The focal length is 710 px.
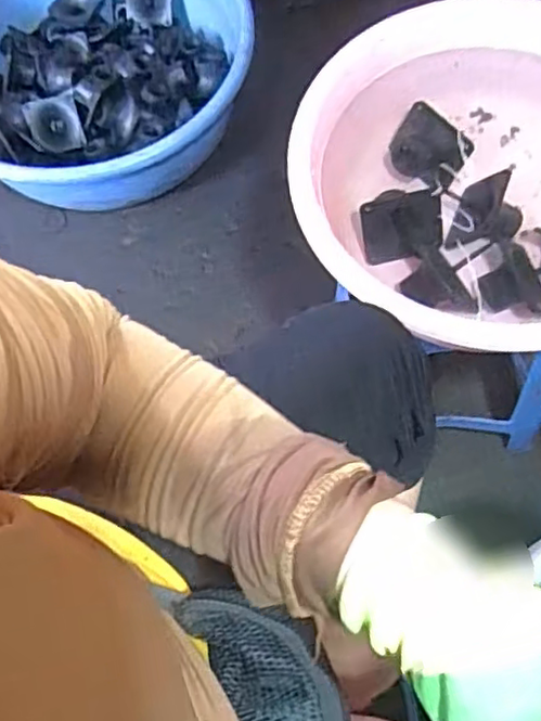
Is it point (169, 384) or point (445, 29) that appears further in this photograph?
point (445, 29)

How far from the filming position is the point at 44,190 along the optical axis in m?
1.266

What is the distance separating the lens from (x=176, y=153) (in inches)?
51.36

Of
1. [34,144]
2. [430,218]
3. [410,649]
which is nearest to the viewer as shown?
[410,649]

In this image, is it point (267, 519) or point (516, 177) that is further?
point (516, 177)

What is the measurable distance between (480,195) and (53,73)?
3.179ft

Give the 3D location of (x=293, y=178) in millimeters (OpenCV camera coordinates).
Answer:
(25, -186, 738)

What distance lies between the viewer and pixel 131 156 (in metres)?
1.231

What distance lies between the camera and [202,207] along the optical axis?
4.880ft

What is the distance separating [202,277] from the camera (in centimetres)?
144.3

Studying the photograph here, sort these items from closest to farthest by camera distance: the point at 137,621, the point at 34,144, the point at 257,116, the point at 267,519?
the point at 137,621 < the point at 267,519 < the point at 34,144 < the point at 257,116

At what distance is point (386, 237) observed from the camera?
799mm

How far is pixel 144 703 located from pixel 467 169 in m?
0.800

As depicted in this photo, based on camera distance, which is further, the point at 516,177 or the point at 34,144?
the point at 34,144

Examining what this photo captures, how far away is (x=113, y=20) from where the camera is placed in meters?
1.619

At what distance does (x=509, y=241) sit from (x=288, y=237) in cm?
68.4

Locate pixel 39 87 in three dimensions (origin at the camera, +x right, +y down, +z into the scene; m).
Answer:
(-0.456, -0.541, 1.476)

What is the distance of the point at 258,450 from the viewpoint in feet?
0.992

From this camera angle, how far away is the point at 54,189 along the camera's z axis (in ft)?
4.198

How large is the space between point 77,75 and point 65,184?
0.299 m

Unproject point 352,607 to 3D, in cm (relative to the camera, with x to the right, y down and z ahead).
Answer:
(3.2, 9.7, 26.8)

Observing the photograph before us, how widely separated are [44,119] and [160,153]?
0.295m

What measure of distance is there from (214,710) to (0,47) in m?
1.555
